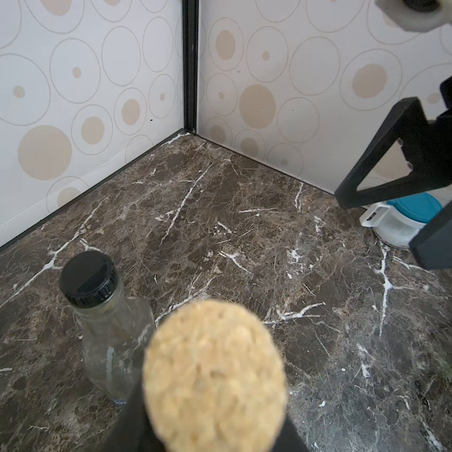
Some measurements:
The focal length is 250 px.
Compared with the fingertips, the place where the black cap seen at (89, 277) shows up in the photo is higher.
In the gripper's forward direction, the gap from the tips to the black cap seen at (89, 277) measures 47 millimeters.
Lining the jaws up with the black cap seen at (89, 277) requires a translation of 60 millimeters to the left and 4 millimeters up.
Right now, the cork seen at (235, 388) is 35 millimeters from the gripper tips.
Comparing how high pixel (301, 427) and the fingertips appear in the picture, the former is lower.
